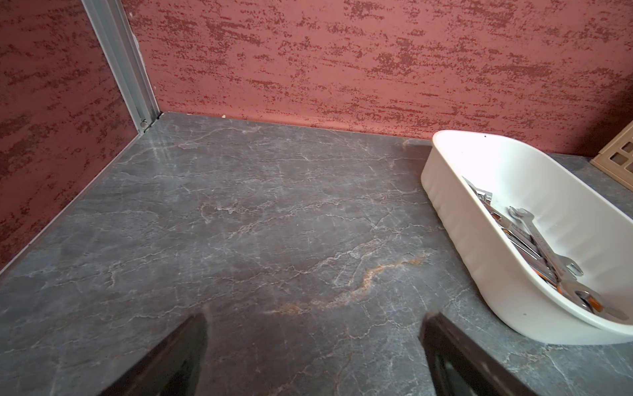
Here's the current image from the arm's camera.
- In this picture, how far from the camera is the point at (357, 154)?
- 0.370 m
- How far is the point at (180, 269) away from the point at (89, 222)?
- 0.114 m
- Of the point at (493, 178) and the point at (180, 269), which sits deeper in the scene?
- the point at (493, 178)
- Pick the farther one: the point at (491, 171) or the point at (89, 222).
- the point at (491, 171)
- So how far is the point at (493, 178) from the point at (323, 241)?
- 0.299 m
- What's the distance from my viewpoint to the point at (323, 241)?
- 0.243 m
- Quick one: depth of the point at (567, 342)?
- 0.173 m
